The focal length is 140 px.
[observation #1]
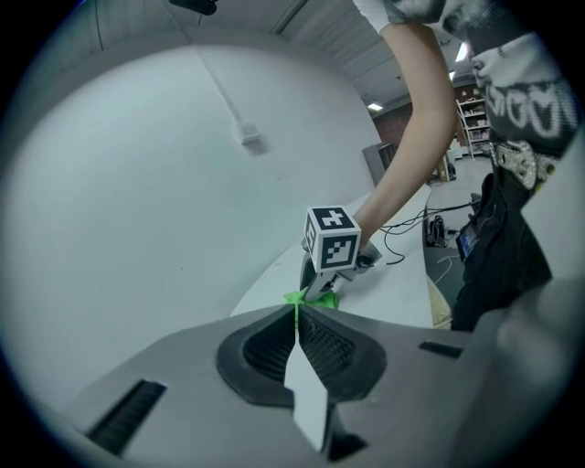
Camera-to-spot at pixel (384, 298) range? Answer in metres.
0.237 m
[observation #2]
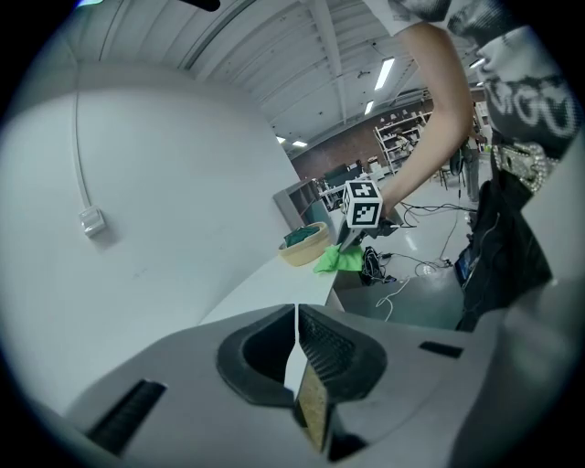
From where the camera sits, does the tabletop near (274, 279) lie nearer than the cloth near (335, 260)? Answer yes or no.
no
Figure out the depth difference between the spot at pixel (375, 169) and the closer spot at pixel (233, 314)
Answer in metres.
3.746 m
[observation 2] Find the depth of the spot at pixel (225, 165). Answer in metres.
0.836 m
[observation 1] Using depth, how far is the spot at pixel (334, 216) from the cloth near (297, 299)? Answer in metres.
0.197 m
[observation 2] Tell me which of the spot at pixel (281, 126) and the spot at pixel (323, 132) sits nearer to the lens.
the spot at pixel (281, 126)
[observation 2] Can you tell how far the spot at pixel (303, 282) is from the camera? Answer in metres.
0.423 m
